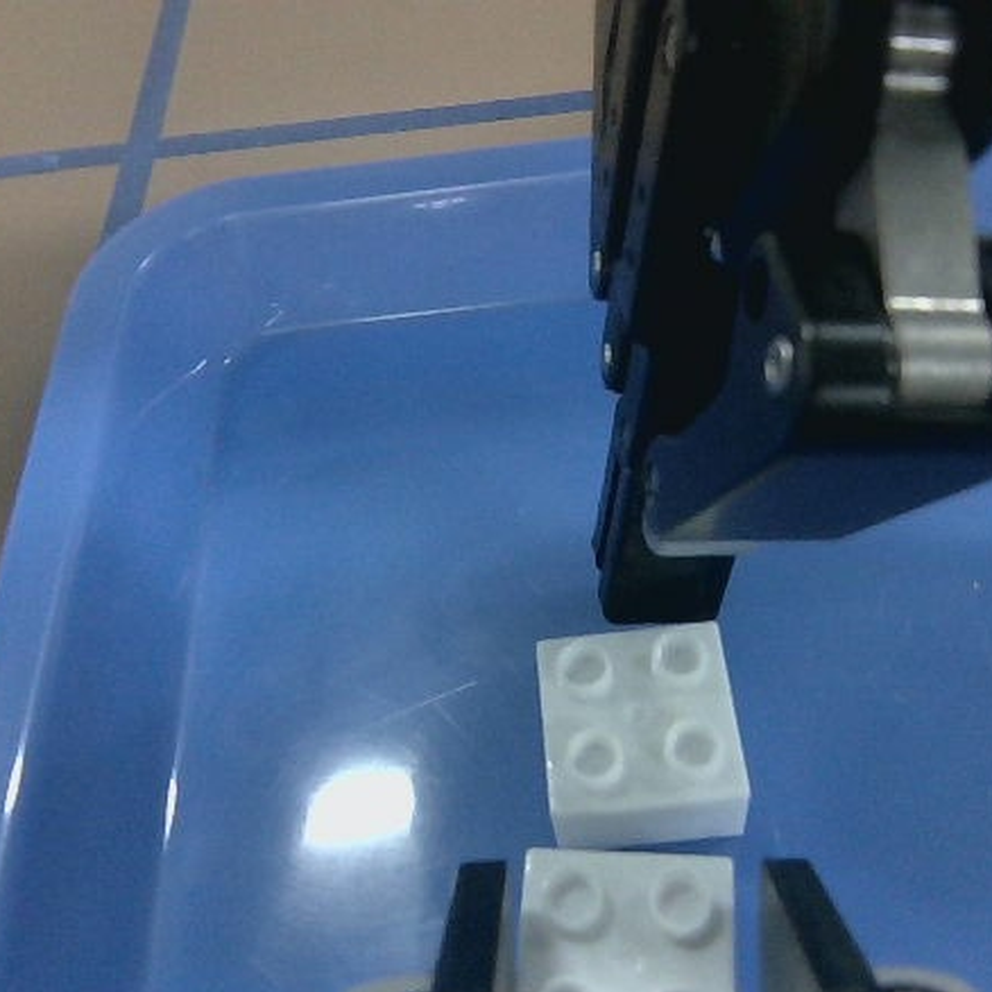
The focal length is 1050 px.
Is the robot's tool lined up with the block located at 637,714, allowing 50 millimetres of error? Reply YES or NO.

YES

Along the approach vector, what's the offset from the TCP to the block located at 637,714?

Still 0.017 metres.

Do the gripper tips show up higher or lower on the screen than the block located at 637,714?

In the shot, the gripper tips appear lower than the block located at 637,714.

